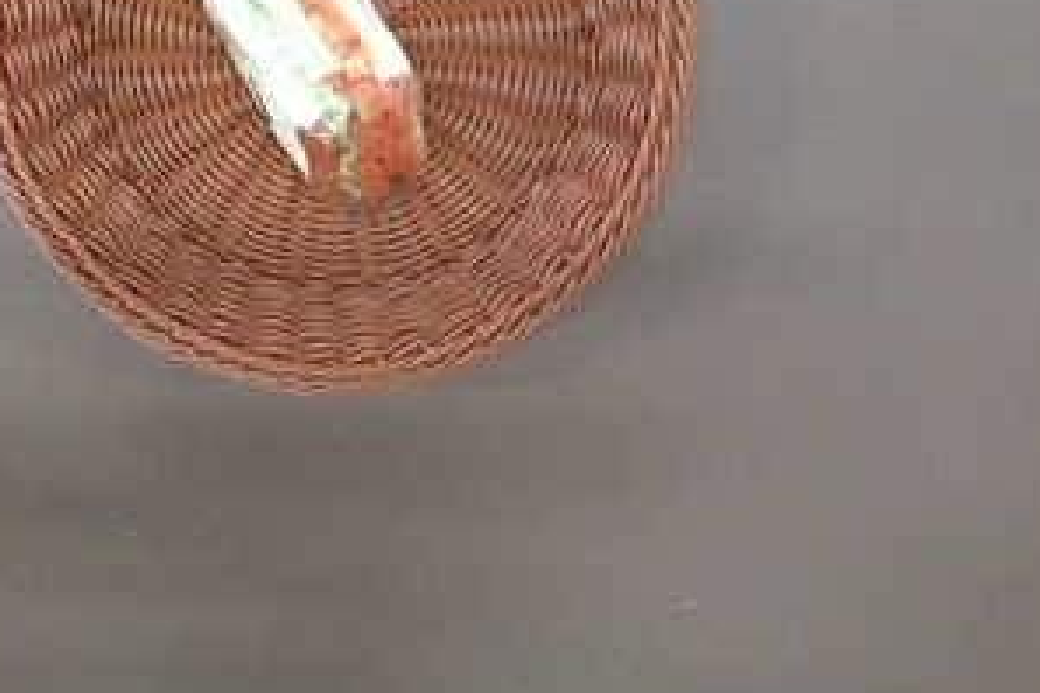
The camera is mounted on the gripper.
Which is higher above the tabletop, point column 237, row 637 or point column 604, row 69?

Point column 604, row 69

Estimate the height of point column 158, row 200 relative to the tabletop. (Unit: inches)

0.6 in

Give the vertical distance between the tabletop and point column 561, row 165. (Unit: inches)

0.8 in

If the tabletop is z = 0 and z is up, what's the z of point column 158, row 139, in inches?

0.6 in

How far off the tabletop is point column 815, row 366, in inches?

0.0 in

